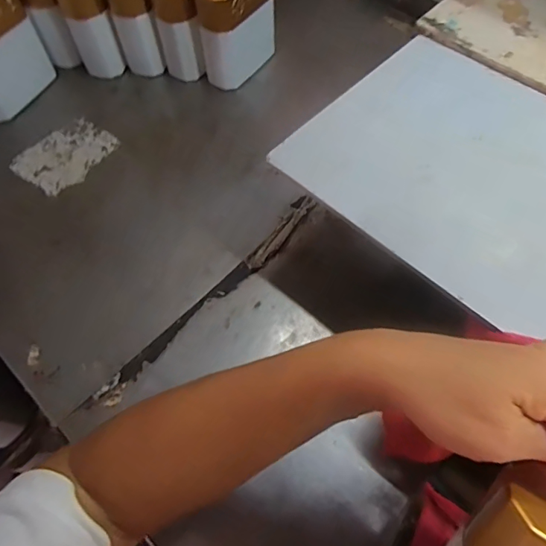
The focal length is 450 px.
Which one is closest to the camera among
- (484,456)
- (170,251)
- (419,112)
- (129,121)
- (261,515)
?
(484,456)

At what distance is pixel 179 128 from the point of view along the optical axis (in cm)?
57.4

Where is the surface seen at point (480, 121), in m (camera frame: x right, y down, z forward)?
(0.203, -0.148, 0.412)

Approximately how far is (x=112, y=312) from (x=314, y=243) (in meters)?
0.212

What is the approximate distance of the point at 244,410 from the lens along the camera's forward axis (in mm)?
252

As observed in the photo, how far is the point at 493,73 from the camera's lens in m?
0.405

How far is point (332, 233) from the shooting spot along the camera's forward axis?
48.0 centimetres

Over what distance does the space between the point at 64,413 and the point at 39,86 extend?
41.8 cm

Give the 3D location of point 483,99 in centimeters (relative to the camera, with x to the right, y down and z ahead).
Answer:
(20.5, -16.9, 40.6)

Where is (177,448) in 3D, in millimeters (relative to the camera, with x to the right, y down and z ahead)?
(-50, 92, 260)

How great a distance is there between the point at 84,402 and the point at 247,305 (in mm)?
162

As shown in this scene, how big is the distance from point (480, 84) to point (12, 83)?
0.545 m

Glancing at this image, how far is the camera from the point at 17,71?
545 millimetres

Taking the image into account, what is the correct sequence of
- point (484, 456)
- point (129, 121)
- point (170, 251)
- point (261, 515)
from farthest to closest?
point (129, 121) > point (170, 251) > point (261, 515) > point (484, 456)

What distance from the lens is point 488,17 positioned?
0.433 metres

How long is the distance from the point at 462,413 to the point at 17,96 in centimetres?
61.7

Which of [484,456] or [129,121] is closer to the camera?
[484,456]

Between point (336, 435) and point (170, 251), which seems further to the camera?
point (170, 251)

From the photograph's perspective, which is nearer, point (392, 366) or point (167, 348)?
point (392, 366)

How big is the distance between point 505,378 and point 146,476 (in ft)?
0.627

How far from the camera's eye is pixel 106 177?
0.524m

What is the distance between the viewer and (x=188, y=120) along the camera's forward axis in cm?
57.8

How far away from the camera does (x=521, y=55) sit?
0.408m
